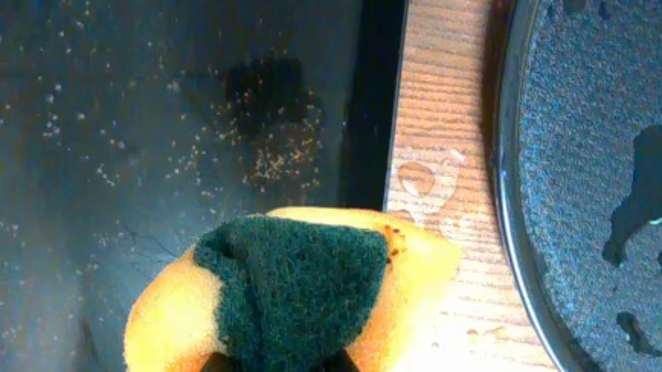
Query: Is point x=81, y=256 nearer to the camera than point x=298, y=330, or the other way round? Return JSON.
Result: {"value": "point x=298, y=330"}
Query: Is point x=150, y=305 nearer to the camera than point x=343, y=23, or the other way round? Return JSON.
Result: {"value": "point x=150, y=305"}
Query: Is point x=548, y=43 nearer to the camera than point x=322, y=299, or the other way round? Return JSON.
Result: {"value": "point x=322, y=299"}
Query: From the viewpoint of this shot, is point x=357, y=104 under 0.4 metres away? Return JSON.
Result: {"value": true}
